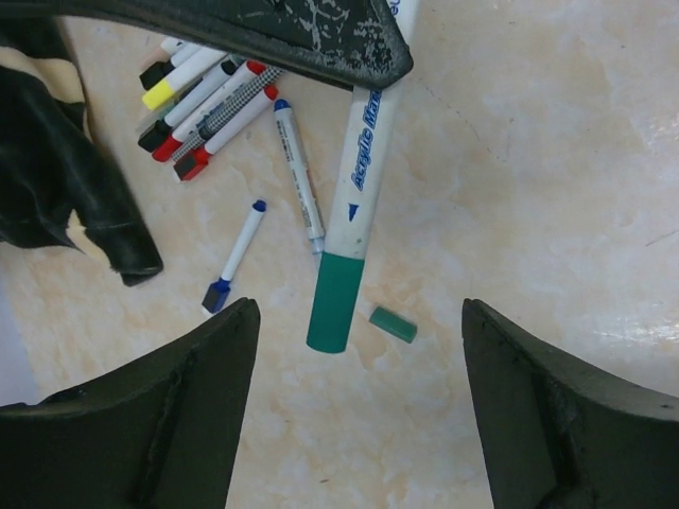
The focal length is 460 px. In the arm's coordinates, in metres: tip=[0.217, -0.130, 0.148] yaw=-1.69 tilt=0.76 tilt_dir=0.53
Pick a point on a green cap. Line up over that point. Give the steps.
Green cap: at (341, 270)
Where the gripper would land: (359, 313)
Gap right in the picture: about 0.003 m
Gap up in the picture: about 0.018 m
Picture right, in the arm's axes = (cos(yaw), sin(yaw)) = (cos(-1.69), sin(-1.69)) = (-0.119, -0.993)
Picture up, in the arm's axes = (-sin(yaw), cos(yaw)) = (0.993, -0.119)
Move = gap right * picture right + gap up * picture up = 0.003 * (-0.119, -0.993) + 0.018 * (0.993, -0.119) = (0.018, -0.005) m
New position = tip + move = (0.217, -0.130) + (0.018, -0.005) = (0.235, -0.135) m
Length of the move = sqrt(0.018^2 + (-0.005)^2) = 0.019 m
Lined up before the move (within 0.02 m)? 0.019 < 0.02, so yes
